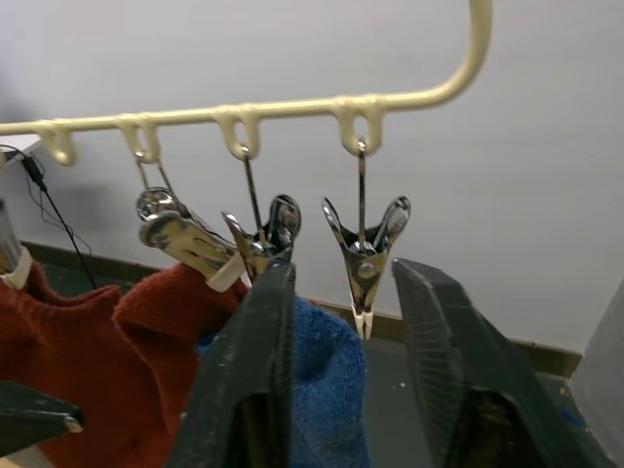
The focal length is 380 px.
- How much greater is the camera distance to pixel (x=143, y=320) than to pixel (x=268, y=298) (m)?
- 0.078 m
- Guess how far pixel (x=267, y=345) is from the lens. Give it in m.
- 0.067 m
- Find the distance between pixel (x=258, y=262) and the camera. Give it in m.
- 0.142 m
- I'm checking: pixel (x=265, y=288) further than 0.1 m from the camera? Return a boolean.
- False
